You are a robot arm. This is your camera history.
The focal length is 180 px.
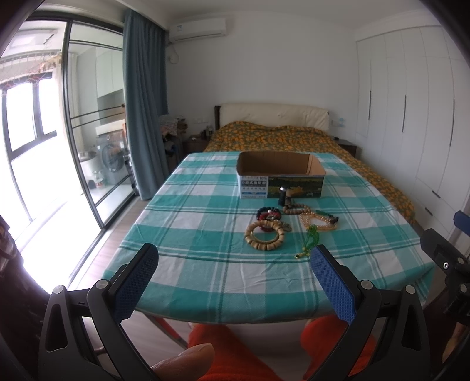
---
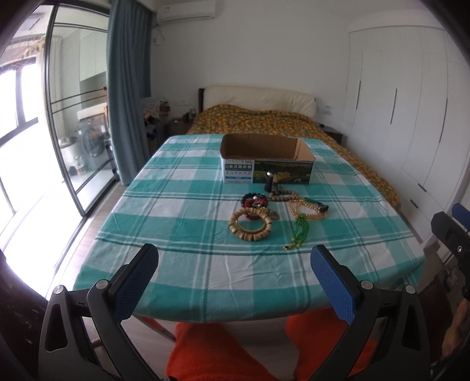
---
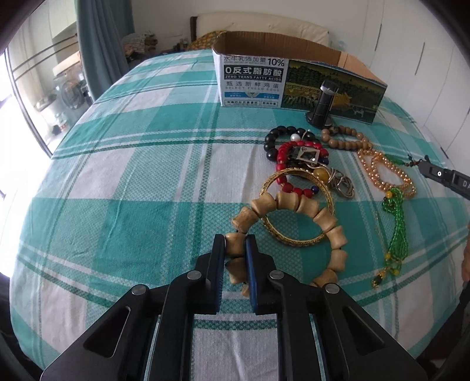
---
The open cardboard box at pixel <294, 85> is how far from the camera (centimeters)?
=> 21 cm
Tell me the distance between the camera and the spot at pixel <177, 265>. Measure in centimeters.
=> 12 cm
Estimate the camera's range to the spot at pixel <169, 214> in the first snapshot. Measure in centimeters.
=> 52 cm
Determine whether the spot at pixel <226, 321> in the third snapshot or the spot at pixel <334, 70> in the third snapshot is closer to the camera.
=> the spot at pixel <226, 321> in the third snapshot
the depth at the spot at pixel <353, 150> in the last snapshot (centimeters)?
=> 20 cm
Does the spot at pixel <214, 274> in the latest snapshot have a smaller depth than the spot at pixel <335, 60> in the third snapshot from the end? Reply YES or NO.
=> YES
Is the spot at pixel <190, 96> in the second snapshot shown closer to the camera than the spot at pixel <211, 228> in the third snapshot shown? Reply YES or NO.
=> NO
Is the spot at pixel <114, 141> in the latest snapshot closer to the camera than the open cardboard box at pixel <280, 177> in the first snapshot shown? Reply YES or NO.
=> YES
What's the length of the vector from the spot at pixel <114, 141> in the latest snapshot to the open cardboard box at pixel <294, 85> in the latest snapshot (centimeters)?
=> 26 cm
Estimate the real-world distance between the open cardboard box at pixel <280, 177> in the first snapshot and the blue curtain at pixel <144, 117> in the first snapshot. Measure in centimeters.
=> 181 cm
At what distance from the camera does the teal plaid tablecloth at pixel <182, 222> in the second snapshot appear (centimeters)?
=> 40 cm
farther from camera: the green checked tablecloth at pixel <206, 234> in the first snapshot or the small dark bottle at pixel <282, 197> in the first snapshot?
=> the small dark bottle
